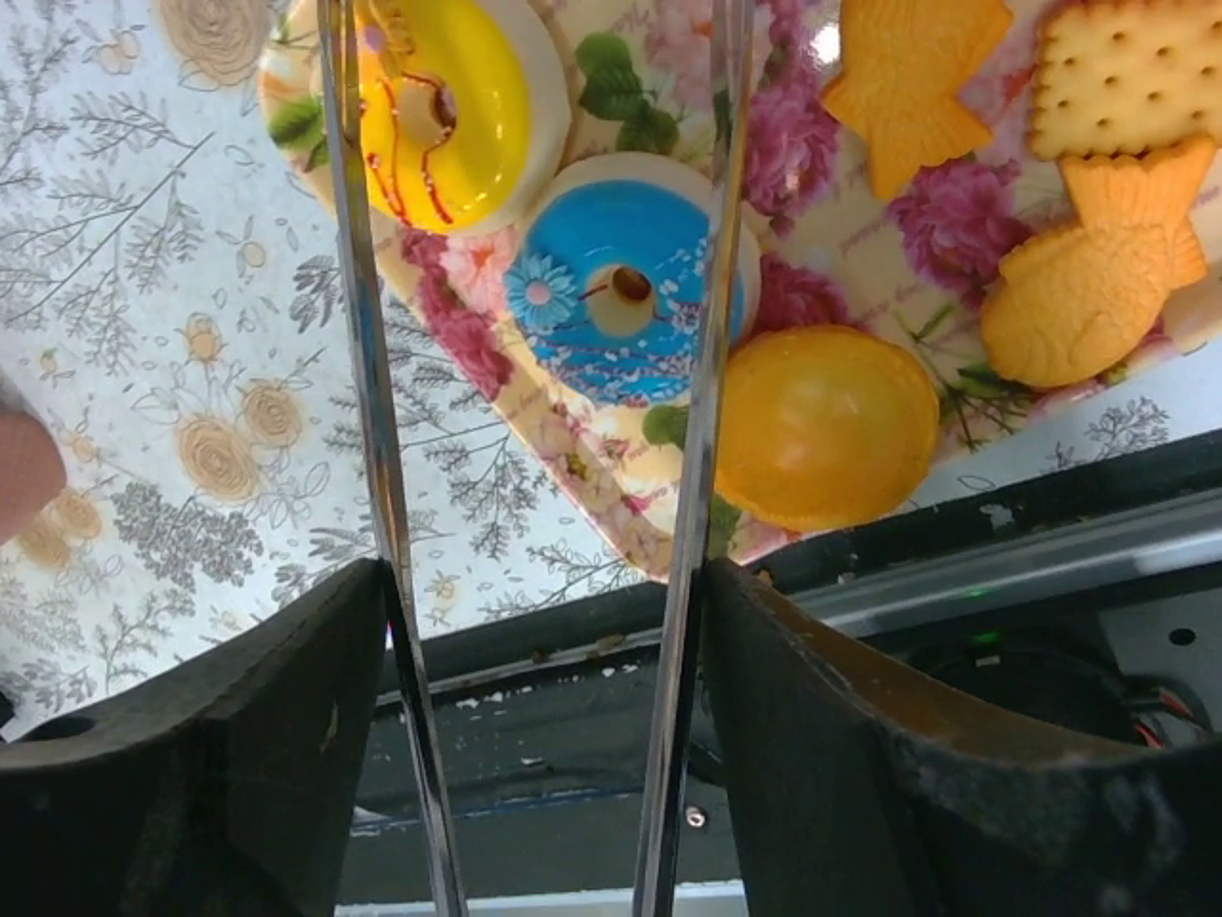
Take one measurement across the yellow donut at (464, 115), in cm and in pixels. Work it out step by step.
Real size: about 5.6 cm
Edge pixels: (361, 120), (569, 108)
Size in the image = sqrt((569 - 361)^2 + (120 - 108)^2) = 208 px
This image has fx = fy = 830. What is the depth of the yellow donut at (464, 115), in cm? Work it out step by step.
Depth = focal length * real size / size in the image = 830 * 5.6 / 208 = 22.3 cm
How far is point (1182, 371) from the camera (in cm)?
21.2
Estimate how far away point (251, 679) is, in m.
0.09
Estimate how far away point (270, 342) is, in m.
0.31
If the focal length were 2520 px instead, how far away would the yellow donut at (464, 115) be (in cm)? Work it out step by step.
Depth = focal length * real size / size in the image = 2520 * 5.6 / 208 = 67.8 cm
